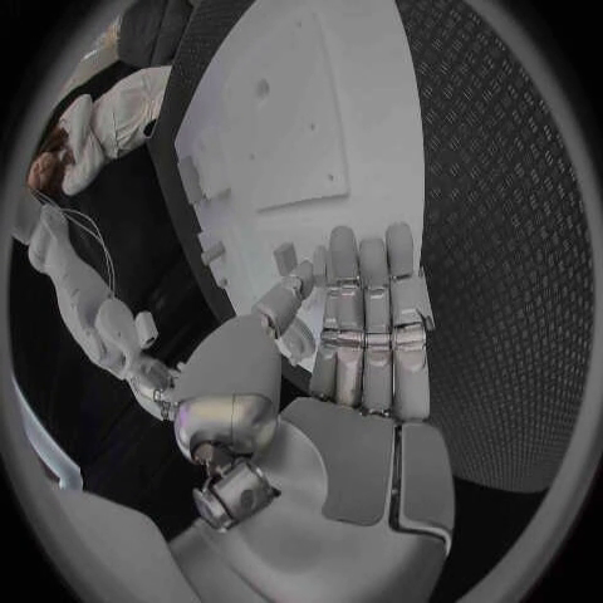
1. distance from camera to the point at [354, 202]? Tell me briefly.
Estimated at 11.3cm.
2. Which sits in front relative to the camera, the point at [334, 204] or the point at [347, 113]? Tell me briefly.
Looks like the point at [347, 113].
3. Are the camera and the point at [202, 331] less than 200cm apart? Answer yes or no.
yes
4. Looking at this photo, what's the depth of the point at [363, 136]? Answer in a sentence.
Its depth is about 8.5cm.
